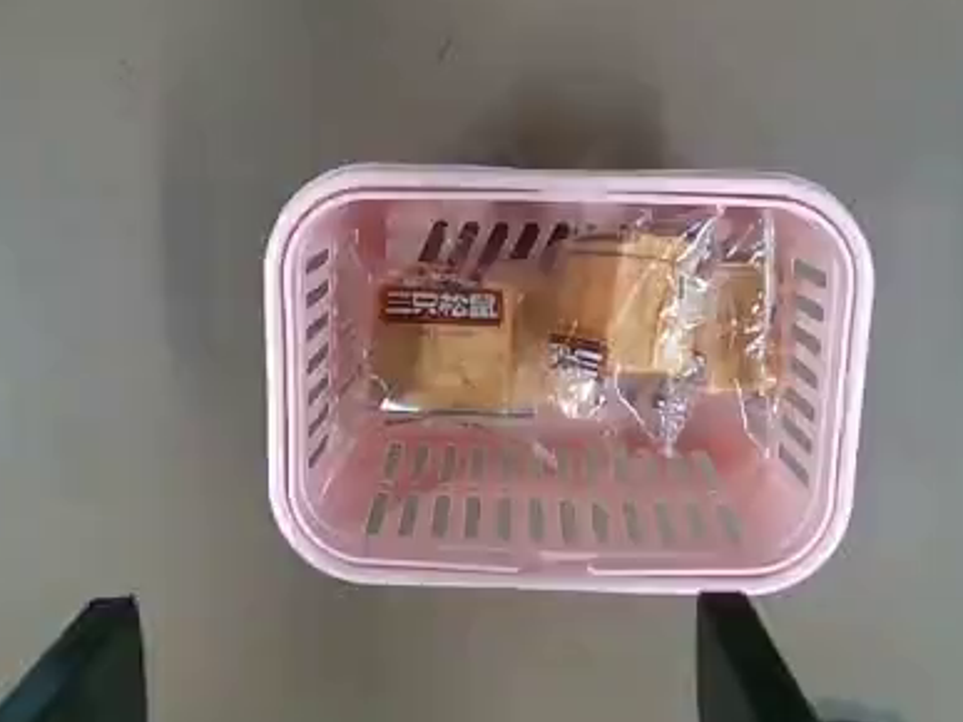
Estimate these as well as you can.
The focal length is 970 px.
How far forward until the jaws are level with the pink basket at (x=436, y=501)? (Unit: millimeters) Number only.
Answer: 356
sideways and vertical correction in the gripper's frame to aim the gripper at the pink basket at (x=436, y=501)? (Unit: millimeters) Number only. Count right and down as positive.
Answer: (-17, 117)
